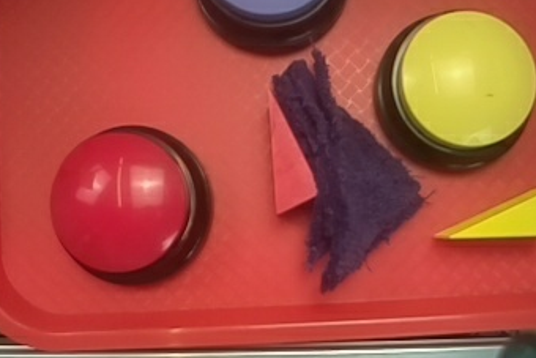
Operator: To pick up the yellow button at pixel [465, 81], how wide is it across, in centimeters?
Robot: 7.2 cm
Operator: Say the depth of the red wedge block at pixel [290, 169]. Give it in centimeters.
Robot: 26.2 cm
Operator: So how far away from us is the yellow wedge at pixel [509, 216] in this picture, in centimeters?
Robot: 26.0 cm
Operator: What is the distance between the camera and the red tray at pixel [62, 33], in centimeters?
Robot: 28.9 cm
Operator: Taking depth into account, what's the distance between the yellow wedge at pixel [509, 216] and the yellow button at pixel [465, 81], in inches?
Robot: 2.8 in
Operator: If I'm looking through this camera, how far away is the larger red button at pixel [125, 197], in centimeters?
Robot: 25.1 cm
